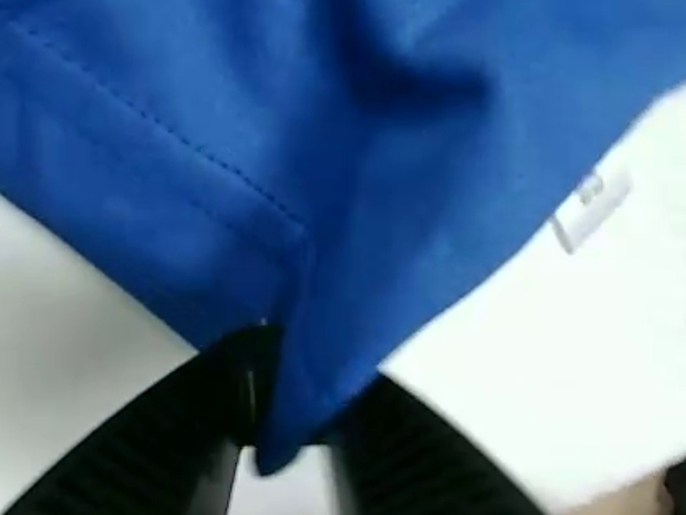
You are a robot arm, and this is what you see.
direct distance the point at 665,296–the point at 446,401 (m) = 0.047
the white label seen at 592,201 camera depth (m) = 0.132
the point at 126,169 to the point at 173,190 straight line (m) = 0.008
